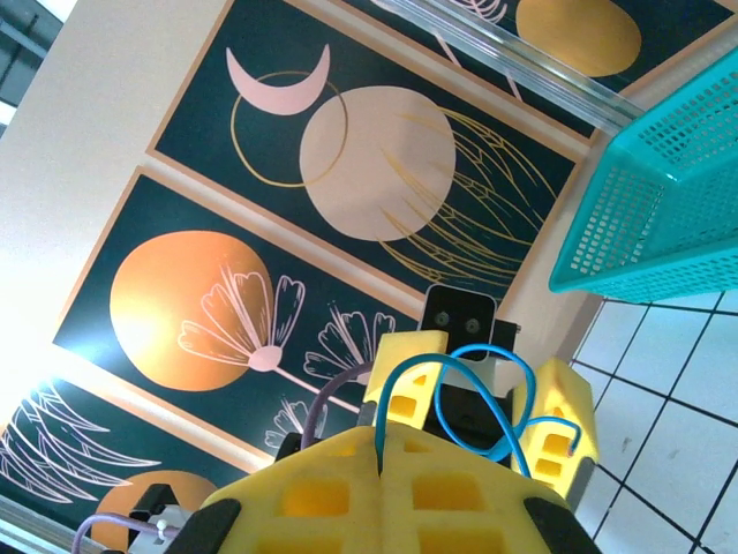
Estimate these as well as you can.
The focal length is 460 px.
What's the depth to the spot at (428, 20)?
A) 112.5 cm
B) 45.4 cm
C) 71.5 cm
C
I'd like to know which is nearer the camera: the spot at (373, 466) or the spot at (219, 24).
A) the spot at (219, 24)
B) the spot at (373, 466)
B
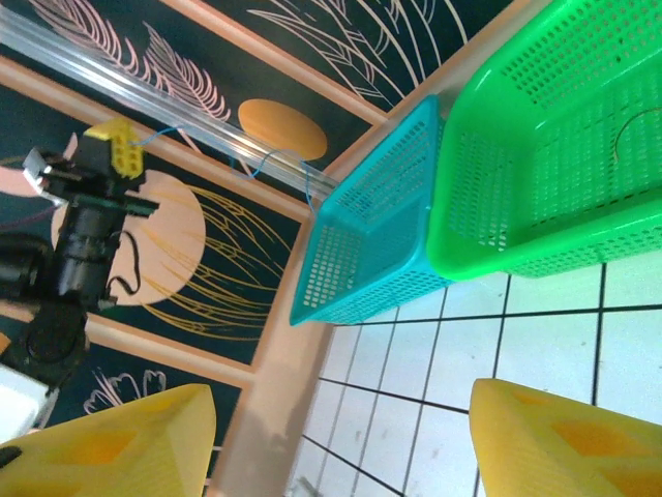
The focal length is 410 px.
What's the depth to the spot at (238, 132)?
A) 123.8 cm
B) 188.7 cm
C) 53.2 cm
D) 81.2 cm
D
I'd like to know which is nearer the camera: the spot at (297, 140) or the spot at (542, 448).
A) the spot at (542, 448)
B) the spot at (297, 140)
A
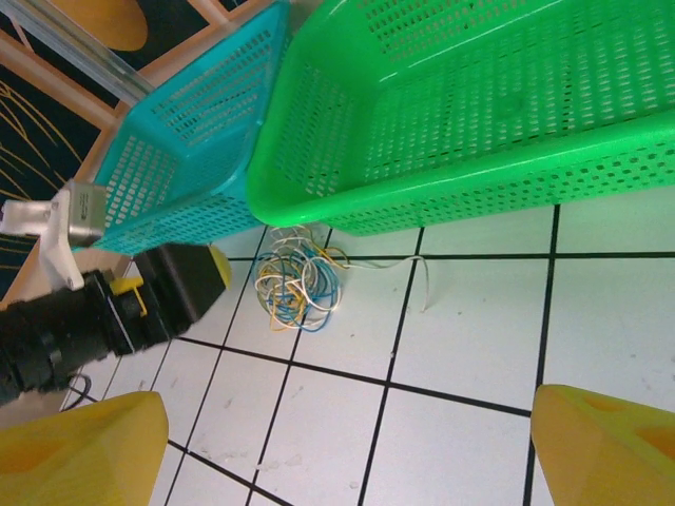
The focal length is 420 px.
What's the depth to the spot at (573, 491)?
A) 14.3 cm
B) 47.4 cm
C) 26.0 cm
D) 7.8 cm
D
I'd like to know which is nearer the camera: the spot at (619, 199) or the spot at (153, 105).
A) the spot at (619, 199)
B) the spot at (153, 105)
A
